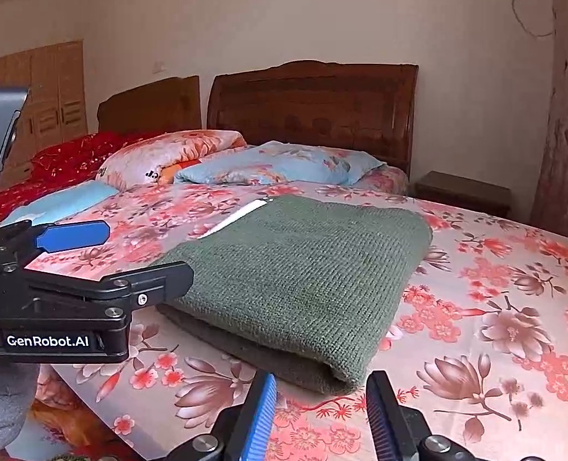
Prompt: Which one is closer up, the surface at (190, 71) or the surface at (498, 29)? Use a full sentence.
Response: Checking the surface at (190, 71) against the surface at (498, 29), the one with less depth is the surface at (498, 29).

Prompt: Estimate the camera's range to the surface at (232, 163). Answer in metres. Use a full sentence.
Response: The camera sees the surface at (232, 163) at a depth of 1.32 m.

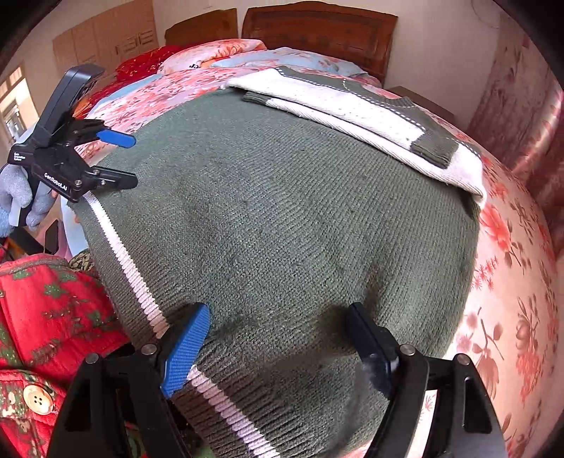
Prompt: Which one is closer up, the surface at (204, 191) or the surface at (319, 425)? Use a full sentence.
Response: Checking the surface at (204, 191) against the surface at (319, 425), the one with less depth is the surface at (319, 425).

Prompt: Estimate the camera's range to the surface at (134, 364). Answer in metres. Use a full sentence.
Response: The camera sees the surface at (134, 364) at a depth of 0.06 m.

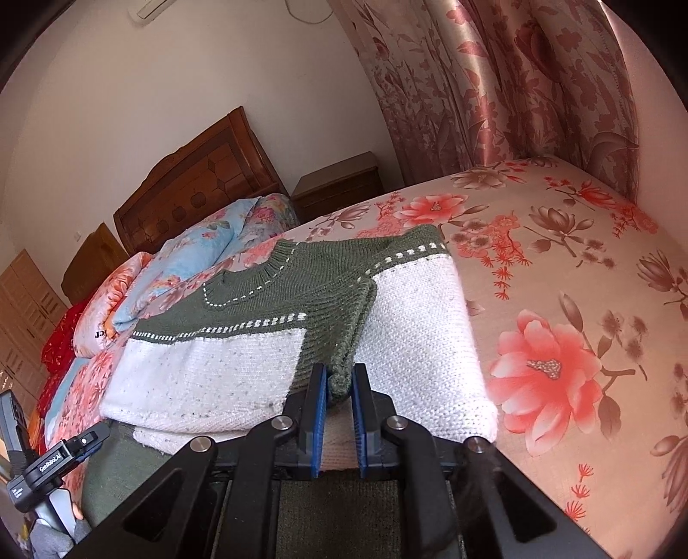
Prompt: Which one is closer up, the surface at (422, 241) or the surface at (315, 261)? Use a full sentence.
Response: Checking the surface at (422, 241) against the surface at (315, 261), the one with less depth is the surface at (422, 241).

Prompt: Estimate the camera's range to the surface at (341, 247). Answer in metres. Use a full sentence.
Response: The camera sees the surface at (341, 247) at a depth of 0.25 m.

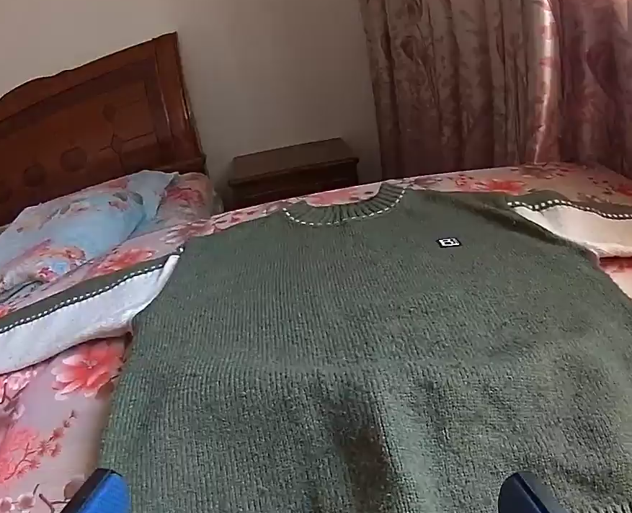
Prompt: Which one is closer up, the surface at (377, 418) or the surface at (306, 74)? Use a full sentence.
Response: Checking the surface at (377, 418) against the surface at (306, 74), the one with less depth is the surface at (377, 418).

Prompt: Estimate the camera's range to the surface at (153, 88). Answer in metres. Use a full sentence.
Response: The camera sees the surface at (153, 88) at a depth of 1.63 m.

